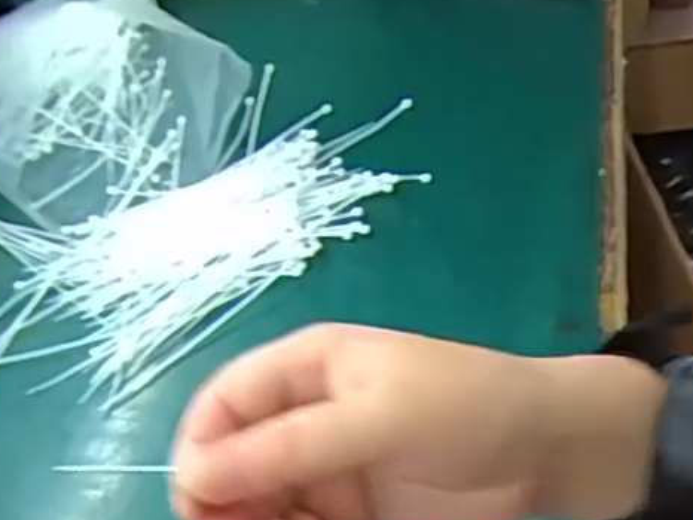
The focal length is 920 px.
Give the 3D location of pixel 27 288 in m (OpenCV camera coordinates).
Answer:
(-0.166, 0.015, 0.484)

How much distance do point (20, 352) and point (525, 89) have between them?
1.212 ft

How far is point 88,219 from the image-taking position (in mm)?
508

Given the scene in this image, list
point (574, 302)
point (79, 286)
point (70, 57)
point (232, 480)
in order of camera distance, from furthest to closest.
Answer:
point (70, 57) > point (79, 286) > point (574, 302) > point (232, 480)

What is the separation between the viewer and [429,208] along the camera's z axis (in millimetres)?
502

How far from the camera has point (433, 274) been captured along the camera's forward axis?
18.46 inches

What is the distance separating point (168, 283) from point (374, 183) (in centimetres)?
12.4

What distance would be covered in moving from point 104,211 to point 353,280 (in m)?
0.146

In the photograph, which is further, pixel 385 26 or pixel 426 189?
pixel 385 26

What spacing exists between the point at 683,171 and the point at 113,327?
1124mm

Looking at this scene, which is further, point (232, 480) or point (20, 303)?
point (20, 303)

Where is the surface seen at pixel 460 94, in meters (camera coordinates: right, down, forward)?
(0.082, -0.119, 0.659)

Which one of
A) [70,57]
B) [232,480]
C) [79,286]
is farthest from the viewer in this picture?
[70,57]

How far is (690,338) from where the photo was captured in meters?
1.012

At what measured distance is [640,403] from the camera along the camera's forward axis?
0.959 ft

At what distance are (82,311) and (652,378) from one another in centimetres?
29.3

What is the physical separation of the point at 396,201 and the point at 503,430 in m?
0.249

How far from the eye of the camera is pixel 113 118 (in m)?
0.566

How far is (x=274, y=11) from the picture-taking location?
0.671 meters

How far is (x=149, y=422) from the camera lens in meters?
0.428

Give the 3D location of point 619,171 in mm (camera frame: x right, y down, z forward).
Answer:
(153, -49, 509)

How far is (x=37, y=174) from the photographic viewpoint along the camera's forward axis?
544mm

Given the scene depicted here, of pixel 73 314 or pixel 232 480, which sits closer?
pixel 232 480
